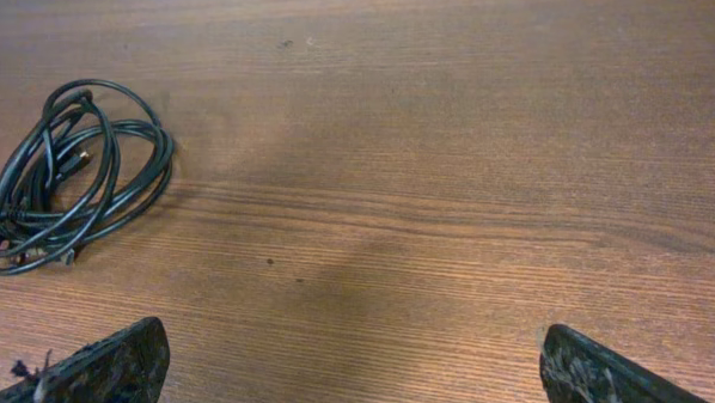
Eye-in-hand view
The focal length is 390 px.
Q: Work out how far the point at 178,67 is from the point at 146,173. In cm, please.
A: Around 16.9 centimeters, point to point.
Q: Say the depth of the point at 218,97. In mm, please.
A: Looks like 373 millimeters.
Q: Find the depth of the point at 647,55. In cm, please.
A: The point at 647,55 sits about 31.9 centimeters away.
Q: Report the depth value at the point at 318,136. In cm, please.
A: Somewhere near 32.2 centimeters.
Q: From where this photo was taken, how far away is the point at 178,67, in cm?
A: 41.4 centimeters, roughly.
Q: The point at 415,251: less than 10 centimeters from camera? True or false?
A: false
